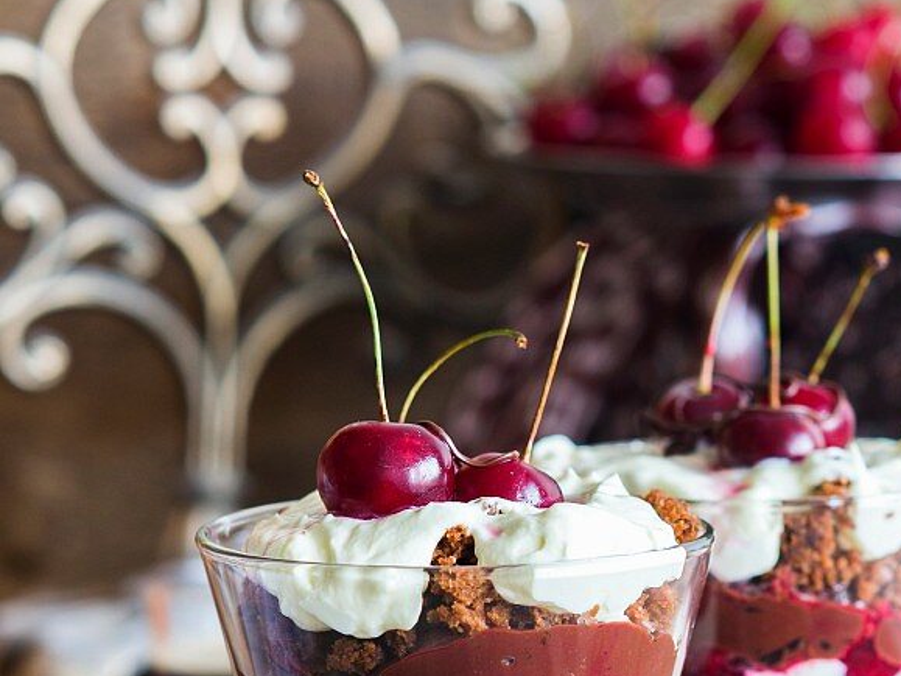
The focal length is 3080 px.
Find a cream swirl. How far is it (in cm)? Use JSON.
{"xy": [504, 542], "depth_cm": 49.1}
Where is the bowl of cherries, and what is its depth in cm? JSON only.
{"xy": [783, 95], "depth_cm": 86.0}
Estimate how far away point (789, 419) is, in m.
0.561
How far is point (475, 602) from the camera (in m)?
0.487
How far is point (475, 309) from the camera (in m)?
1.032
